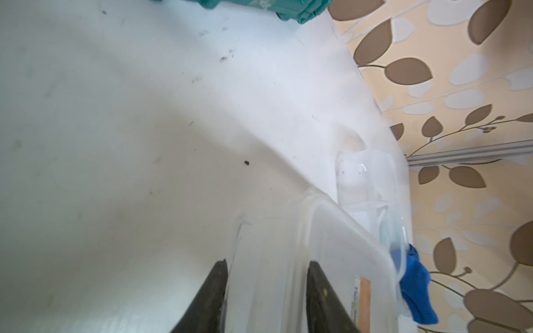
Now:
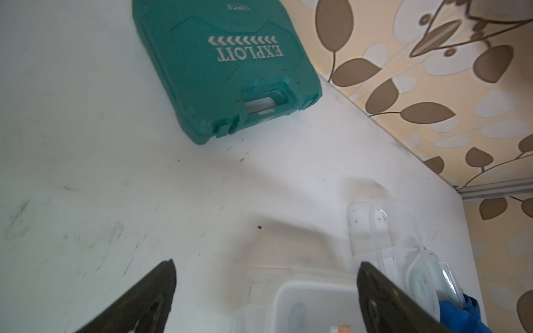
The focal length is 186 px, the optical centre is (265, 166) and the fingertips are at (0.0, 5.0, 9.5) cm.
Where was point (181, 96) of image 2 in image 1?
out of view
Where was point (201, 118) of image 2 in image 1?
out of view
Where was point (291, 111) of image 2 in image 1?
[288, 13]
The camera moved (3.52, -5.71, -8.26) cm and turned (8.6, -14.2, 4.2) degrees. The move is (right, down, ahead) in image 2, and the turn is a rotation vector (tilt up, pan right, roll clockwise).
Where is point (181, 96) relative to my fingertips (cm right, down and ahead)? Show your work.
Match in image 1: out of view, so can't triangulate
Depth ≈ 20.2 cm
Right of the camera ≈ -9.2 cm
Down from the camera ≈ -7.1 cm
From the fingertips = (right, down, depth) − fingertips = (-9.2, -7.1, 20.2) − (0.0, 5.0, 9.5) = (-9.2, -12.1, 10.7) cm
Would closing now pinch that exact spot? no
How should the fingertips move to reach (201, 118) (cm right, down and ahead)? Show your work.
Match in image 1: out of view, so can't triangulate
Depth ≈ 20.4 cm
Right of the camera ≈ -7.0 cm
Down from the camera ≈ -4.9 cm
From the fingertips = (right, down, depth) − fingertips = (-7.0, -4.9, 20.4) − (0.0, 5.0, 9.5) = (-7.0, -9.9, 10.9) cm
Would closing now pinch that exact spot? no
